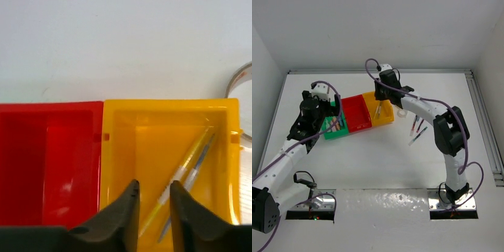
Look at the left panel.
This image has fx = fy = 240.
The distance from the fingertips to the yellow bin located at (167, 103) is 8.8 cm.
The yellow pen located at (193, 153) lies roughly 13.2 cm from the fingertips.
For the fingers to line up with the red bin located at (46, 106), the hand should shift 10.6 cm to the left.
